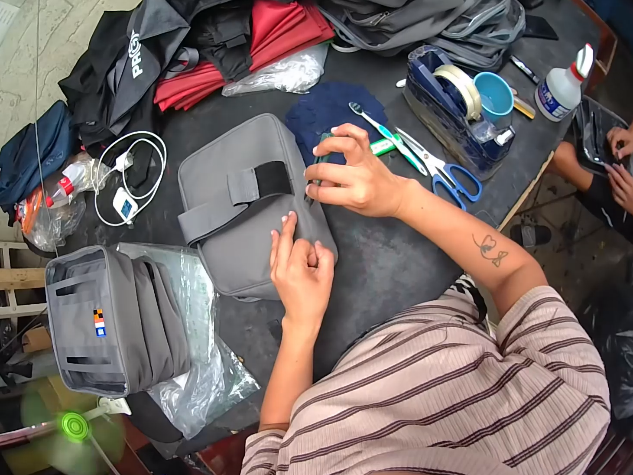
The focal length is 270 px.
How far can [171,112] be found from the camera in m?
0.552

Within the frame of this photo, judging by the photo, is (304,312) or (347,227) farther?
(347,227)

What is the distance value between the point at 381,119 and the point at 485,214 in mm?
240

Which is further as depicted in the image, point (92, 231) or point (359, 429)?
point (92, 231)

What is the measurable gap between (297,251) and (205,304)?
0.286 m

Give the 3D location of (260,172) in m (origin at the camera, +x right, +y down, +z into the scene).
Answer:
(-0.073, -0.086, 0.341)

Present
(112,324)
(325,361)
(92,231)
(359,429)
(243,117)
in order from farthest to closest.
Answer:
(92,231) → (243,117) → (325,361) → (112,324) → (359,429)

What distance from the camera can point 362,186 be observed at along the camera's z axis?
0.895ft

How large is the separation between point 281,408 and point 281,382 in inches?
1.69

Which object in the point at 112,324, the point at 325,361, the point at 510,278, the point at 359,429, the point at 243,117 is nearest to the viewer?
the point at 359,429

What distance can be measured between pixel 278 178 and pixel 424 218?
7.63 inches

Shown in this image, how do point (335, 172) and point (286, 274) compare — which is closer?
point (335, 172)

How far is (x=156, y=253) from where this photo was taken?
1.715 feet

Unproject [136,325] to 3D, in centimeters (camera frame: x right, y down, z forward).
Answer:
(-31.0, 15.6, 37.1)

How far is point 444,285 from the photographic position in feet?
1.290

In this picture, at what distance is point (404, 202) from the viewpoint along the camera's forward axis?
0.308m

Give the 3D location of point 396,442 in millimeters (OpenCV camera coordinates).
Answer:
(68, 162, 159)

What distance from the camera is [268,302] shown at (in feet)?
1.522

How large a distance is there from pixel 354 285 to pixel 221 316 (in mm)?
265

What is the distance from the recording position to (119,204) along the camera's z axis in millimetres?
568

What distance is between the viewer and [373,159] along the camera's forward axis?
289mm

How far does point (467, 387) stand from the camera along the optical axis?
17.0 cm

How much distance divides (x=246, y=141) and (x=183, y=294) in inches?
13.41
